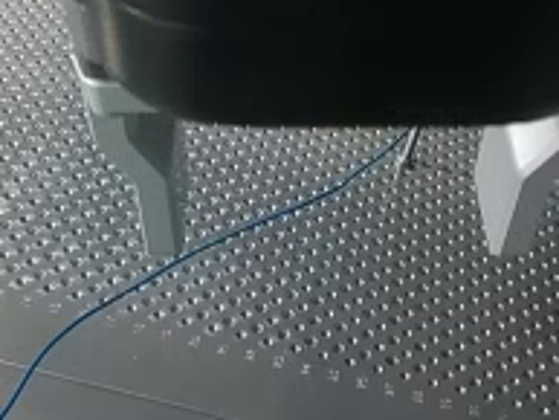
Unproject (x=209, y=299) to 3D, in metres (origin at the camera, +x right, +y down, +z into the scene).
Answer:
(-0.051, 0.065, 0.639)

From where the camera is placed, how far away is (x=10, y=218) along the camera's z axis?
66.2cm

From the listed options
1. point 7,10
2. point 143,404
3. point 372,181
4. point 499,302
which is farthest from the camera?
point 7,10

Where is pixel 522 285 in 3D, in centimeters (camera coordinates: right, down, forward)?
(19.6, 6.1, 71.5)

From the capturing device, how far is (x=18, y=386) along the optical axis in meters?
0.533

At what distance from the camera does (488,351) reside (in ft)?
2.148

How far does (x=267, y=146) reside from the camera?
0.787 metres

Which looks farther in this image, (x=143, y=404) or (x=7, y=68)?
(x=7, y=68)

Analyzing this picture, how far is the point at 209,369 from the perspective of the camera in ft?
1.950

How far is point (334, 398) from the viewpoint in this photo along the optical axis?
0.597m

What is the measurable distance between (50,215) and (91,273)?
2.63 inches

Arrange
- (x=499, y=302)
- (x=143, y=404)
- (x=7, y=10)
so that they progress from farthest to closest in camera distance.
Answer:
1. (x=7, y=10)
2. (x=499, y=302)
3. (x=143, y=404)

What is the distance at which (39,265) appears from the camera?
24.93 inches

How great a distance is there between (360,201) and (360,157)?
59 mm

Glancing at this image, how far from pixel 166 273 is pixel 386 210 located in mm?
208

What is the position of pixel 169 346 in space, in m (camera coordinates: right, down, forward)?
(-0.075, 0.093, 0.602)

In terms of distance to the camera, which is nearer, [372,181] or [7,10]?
[372,181]

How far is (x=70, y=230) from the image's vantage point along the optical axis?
665mm

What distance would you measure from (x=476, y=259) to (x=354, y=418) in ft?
0.670

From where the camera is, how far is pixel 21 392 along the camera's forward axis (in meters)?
0.553

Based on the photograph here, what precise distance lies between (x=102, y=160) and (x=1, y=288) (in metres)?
0.160

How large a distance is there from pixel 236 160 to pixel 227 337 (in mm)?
196
